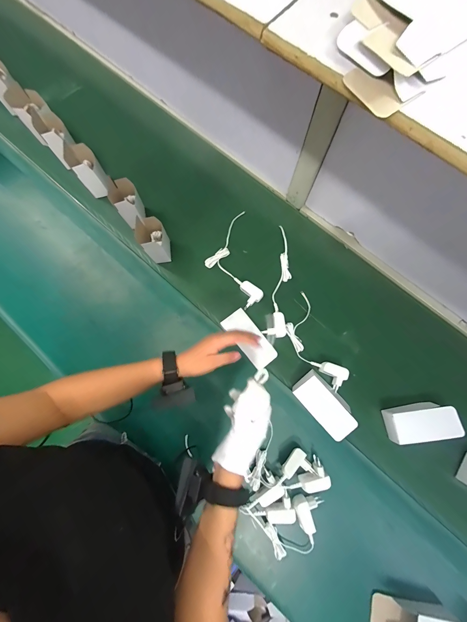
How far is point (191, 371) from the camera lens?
1.394ft

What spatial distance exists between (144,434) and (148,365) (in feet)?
0.82

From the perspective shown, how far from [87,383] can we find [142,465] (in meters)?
0.20

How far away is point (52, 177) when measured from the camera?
74.1cm

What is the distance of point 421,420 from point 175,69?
215.4cm

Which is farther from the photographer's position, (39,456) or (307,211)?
(307,211)

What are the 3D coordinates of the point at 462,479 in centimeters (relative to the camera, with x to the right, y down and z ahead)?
(49.9, 36.6, 55.1)

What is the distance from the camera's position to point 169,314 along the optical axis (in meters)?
0.65

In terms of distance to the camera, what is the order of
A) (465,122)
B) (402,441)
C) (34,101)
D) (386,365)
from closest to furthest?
(465,122) < (402,441) < (386,365) < (34,101)

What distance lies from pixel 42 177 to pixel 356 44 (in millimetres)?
863

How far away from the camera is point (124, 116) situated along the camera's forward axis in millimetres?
820

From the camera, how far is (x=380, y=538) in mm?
567

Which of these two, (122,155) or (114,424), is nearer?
(114,424)

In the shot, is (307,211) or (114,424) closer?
(114,424)

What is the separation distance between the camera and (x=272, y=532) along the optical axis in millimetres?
523

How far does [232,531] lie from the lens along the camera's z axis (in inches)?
13.32

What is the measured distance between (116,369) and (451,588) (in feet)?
2.62

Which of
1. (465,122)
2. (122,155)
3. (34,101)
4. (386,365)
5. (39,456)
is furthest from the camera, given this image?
(122,155)

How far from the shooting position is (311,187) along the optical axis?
0.66m

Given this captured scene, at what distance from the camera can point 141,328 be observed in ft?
2.13

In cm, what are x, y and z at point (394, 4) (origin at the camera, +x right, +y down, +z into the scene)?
(15.6, -29.6, 24.5)

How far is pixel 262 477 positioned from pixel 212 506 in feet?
0.77

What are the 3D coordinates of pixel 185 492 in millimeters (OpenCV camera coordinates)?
(-68, 256, 359)
